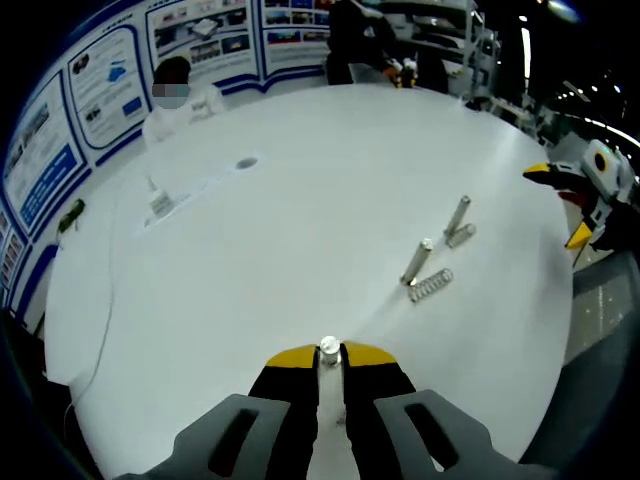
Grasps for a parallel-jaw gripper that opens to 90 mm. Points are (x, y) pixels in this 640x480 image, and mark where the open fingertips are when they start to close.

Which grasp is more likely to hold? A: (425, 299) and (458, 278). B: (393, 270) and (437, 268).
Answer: B

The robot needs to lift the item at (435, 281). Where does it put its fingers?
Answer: [[396, 279], [437, 259]]

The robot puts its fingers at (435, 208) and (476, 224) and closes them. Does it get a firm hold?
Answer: Yes

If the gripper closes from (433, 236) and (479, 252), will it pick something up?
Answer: No

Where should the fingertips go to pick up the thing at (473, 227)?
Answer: [[443, 223], [472, 219]]

